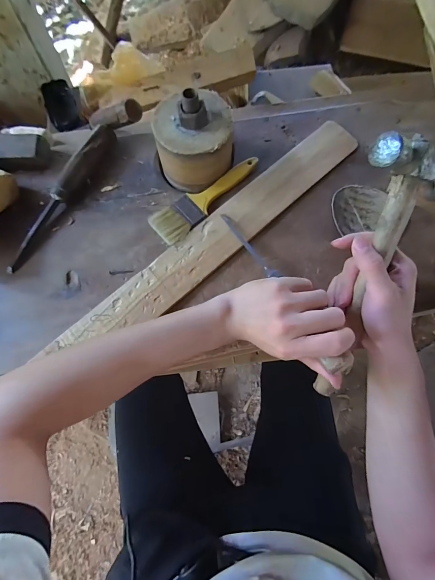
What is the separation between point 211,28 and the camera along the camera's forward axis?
51.41 inches

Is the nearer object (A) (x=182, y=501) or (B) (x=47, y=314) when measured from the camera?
(B) (x=47, y=314)

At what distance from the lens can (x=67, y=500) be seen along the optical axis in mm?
974

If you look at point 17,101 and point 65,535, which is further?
point 65,535

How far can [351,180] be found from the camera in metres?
0.409

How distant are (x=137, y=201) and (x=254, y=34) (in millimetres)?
1367

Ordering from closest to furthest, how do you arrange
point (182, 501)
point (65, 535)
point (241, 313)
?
point (241, 313) < point (182, 501) < point (65, 535)

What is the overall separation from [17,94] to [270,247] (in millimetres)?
633

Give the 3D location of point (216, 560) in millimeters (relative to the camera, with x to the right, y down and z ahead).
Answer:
(-1, 369, 392)

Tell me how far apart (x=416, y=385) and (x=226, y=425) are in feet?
2.700

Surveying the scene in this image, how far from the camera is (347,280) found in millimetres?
318

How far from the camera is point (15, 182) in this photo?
15.57 inches

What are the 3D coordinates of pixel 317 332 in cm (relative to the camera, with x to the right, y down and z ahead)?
(9.3, 3.9, 26.7)

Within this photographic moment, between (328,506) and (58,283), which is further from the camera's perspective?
(328,506)

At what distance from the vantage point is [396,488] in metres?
0.325

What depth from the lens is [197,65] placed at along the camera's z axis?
0.525 metres

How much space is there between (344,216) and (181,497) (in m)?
0.545

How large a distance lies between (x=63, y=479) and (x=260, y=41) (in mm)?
1940

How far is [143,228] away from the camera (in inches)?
15.43

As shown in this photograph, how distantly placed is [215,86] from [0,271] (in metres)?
0.451

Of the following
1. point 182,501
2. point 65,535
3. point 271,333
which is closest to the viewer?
point 271,333

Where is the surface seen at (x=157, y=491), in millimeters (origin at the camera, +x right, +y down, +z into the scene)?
(-108, 363, 518)

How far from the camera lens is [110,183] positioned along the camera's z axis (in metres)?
0.411
